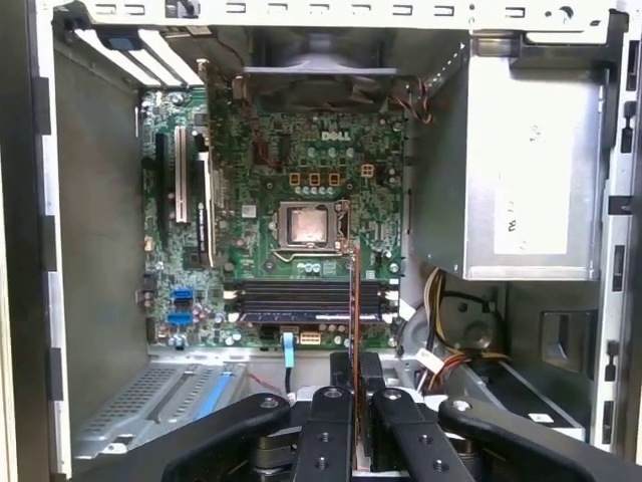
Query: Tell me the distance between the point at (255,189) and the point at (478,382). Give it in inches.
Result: 10.0 inches.
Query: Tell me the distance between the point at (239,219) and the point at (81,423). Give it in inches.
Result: 8.0 inches.
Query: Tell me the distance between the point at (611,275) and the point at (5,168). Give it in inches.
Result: 13.7 inches.
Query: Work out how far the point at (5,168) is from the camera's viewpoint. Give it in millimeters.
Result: 217 millimeters.
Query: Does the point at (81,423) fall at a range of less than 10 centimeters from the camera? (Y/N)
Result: N.
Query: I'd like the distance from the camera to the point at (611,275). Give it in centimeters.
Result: 22.6 centimeters.
